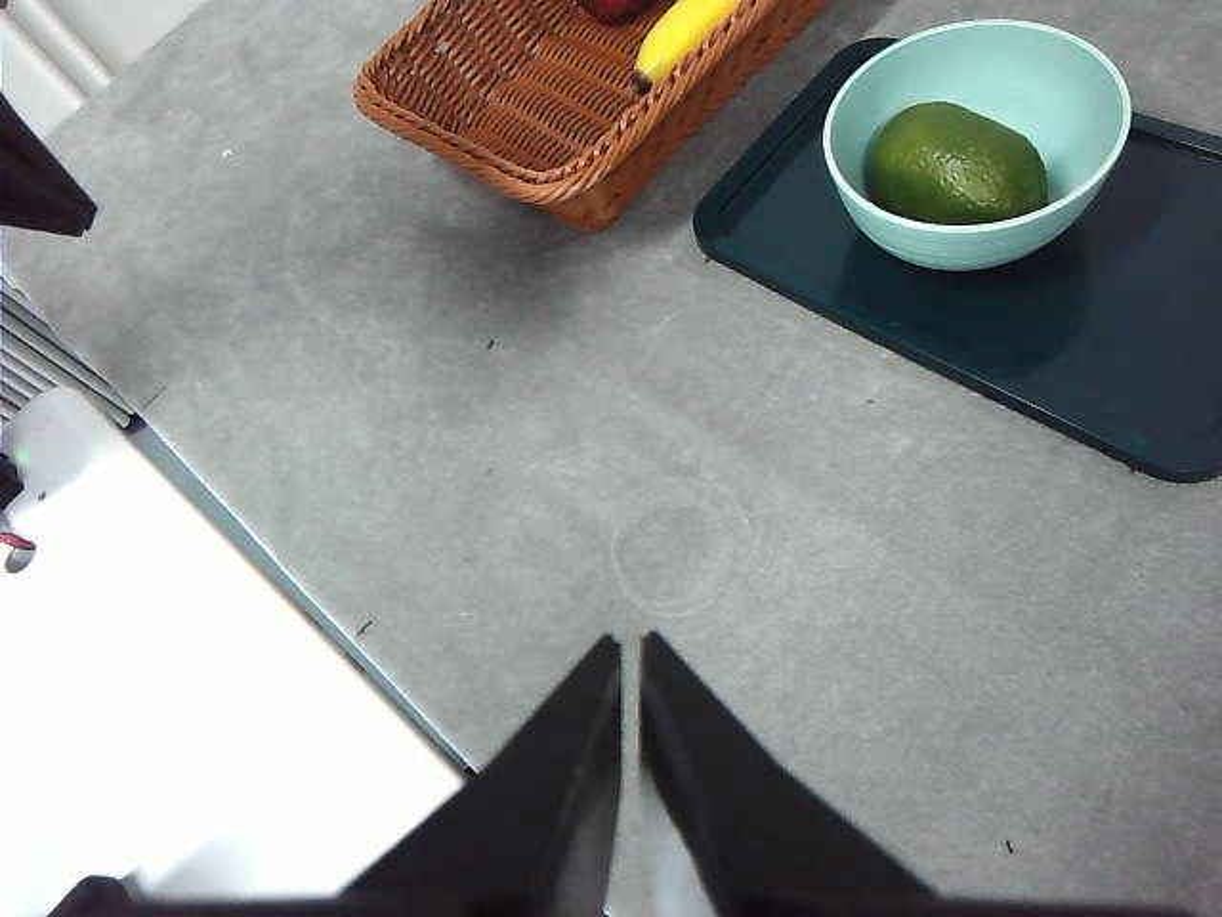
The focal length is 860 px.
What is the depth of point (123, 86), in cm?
71.7
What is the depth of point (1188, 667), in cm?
29.9
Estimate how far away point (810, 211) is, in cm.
44.2
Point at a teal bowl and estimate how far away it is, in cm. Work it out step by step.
Position in the image: (949, 245)
Opposite edges: (847, 206), (1117, 71)
Span in pixels = sqrt((1117 - 847)^2 + (206 - 71)^2) = 302 px
Actual span ≈ 11.9 cm
Distance = focal length * actual span / span in pixels = 860 * 11.9 / 302 = 33.9 cm
